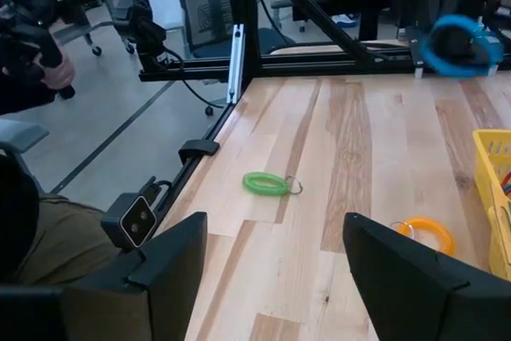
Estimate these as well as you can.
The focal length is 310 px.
**Question:** Answer true or false: in the wrist camera view, the gripper is to the right of the orange coil at (x=421, y=223).
**Answer:** False

**Question:** If only the orange coil at (x=421, y=223) can be moved, which way, left or right, should it go in the camera image to line up with the gripper?
**Answer:** Left

